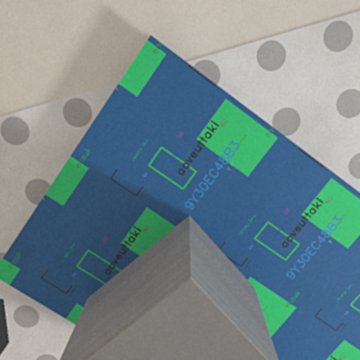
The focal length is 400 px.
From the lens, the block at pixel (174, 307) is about 0.143 meters away.
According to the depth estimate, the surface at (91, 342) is 0.158 meters from the camera.
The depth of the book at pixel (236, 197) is 0.202 meters.
